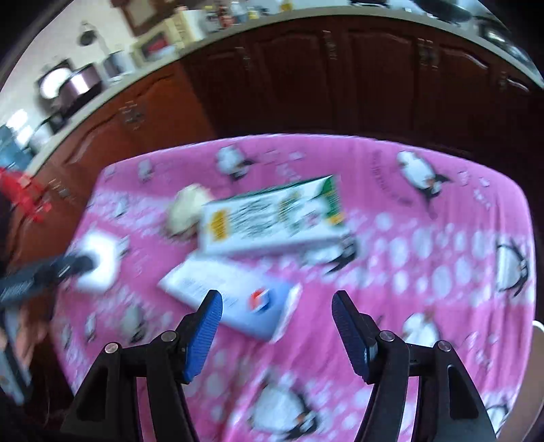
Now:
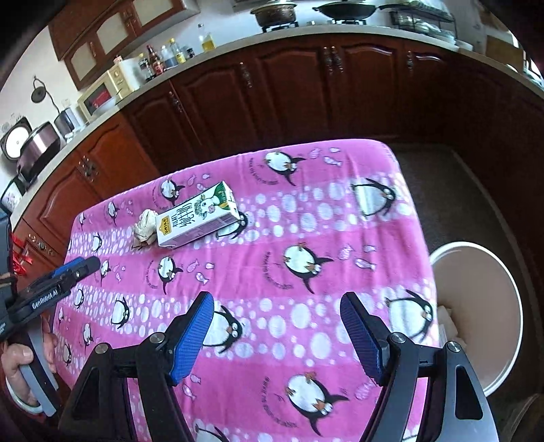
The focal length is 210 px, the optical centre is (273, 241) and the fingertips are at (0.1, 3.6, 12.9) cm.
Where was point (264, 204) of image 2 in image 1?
[387, 232]
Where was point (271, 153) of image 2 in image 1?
[407, 153]
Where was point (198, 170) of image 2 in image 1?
[282, 142]
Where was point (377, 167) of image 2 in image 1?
[520, 225]
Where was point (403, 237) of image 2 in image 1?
[521, 331]
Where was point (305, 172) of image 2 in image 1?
[451, 203]
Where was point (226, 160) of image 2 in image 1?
[335, 141]
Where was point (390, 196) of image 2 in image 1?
[524, 271]
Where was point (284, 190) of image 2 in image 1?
[419, 220]
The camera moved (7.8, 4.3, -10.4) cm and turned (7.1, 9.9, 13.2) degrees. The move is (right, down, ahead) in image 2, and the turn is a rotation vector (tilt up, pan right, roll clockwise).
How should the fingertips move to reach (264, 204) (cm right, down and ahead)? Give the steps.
Match in image 1: (387, 232)
Lens distortion: too large to triangulate
Estimated depth ≈ 27.6 cm
Right of the camera = (x - centre x) × depth / focal length = (264 - 273) × 27.6 / 210 = -1.2 cm
Down from the camera = (y - centre y) × depth / focal length = (204 - 241) × 27.6 / 210 = -4.9 cm
Offset = (right, down, depth) - fingertips = (-1.2, -4.9, 27.6) - (0.1, 3.6, 12.9) = (-1.3, -8.5, 14.7) cm
Between the fingers? no
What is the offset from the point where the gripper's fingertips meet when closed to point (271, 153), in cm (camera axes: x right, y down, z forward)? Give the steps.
Match in image 1: (407, 153)
Lens distortion: too large to triangulate
Estimated depth ≈ 28.3 cm
Right of the camera ≈ -0.3 cm
Down from the camera ≈ -12.7 cm
Offset = (right, down, depth) - fingertips = (-0.3, -12.7, 28.3) - (0.1, 3.6, 12.9) = (-0.4, -16.3, 15.4) cm
Between the fingers? no
